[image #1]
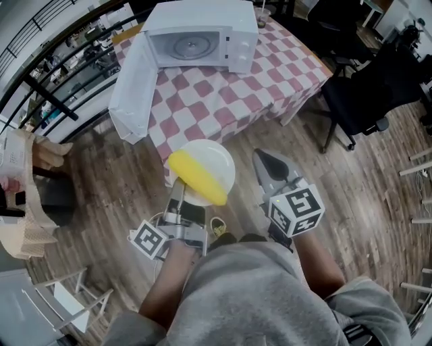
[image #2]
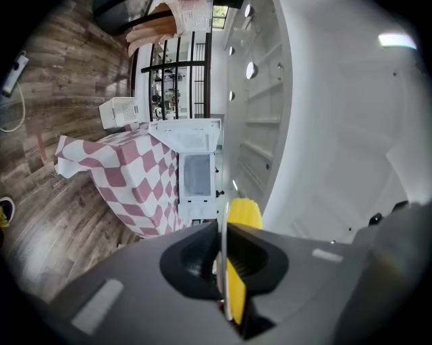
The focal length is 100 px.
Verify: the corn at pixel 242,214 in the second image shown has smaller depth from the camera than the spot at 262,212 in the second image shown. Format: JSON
{"answer": true}
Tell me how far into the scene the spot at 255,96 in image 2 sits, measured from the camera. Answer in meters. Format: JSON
{"answer_m": 3.91}
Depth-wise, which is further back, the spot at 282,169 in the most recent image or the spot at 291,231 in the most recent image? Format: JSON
{"answer": "spot at 291,231 in the most recent image"}
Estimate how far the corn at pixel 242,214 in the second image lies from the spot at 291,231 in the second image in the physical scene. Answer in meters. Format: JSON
{"answer_m": 3.80}
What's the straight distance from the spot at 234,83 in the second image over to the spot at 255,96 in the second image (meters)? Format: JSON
{"answer_m": 1.32}
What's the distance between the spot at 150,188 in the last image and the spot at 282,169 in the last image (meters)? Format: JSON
{"answer_m": 1.88}
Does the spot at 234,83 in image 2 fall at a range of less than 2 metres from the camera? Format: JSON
{"answer": false}
